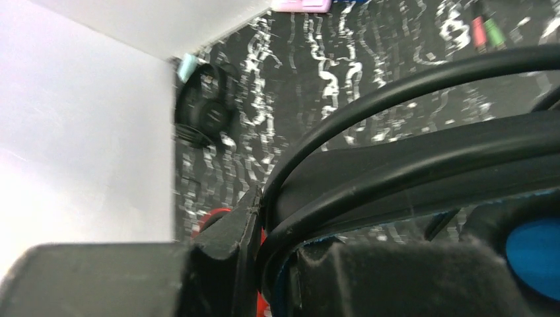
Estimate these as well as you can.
**So how far away from us is point x=20, y=246 in this picture in centimeters?**
43.5 centimetres

**Is point x=271, y=41 nearer the camera than point x=249, y=291 is? (yes/no)**
No

**I'm checking: point x=107, y=105 further than 30 centimetres from the camera? (yes/no)**
Yes

**need distance point x=271, y=41 to point x=249, y=291
[centimeters]**
50.9 centimetres

